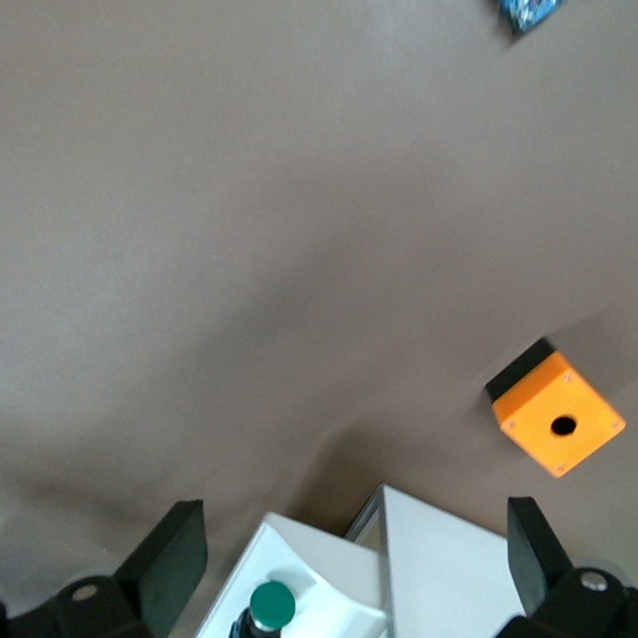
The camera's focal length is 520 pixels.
Input: Moving the green button horizontally to reach the orange box near (548,408): right or left?
Output: right
Input: Would the fingertips stop short of being level with the green button if the gripper moved 450 mm the way it points? Answer yes or no.
Output: no
Input: Moving 400 mm along the pointing direction, do the gripper's fingertips overshoot the orange box near (548,408)? Answer yes or no.
Output: yes
Input: In the photo, compared with the green button, is the orange box near (548,408) down or up?
Output: up
